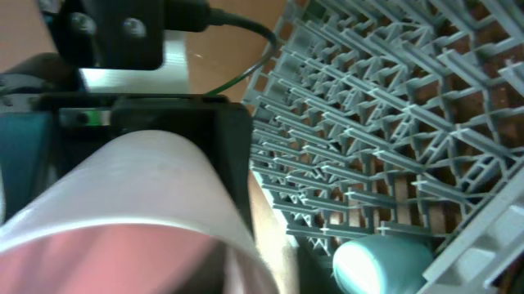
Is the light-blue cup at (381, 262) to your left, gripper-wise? no
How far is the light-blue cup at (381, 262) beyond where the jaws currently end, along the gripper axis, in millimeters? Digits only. 96
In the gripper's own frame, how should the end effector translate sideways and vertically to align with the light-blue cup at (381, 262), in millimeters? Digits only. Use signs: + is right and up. (105, -117)
